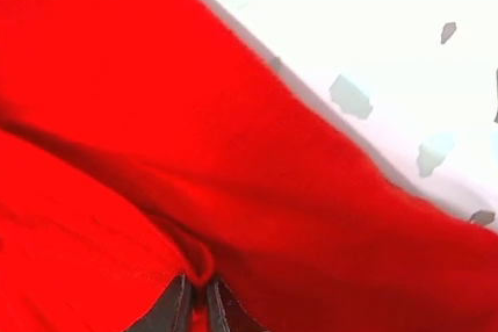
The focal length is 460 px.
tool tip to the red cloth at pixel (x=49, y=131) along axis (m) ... 0.044
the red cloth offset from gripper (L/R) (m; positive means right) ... -0.051
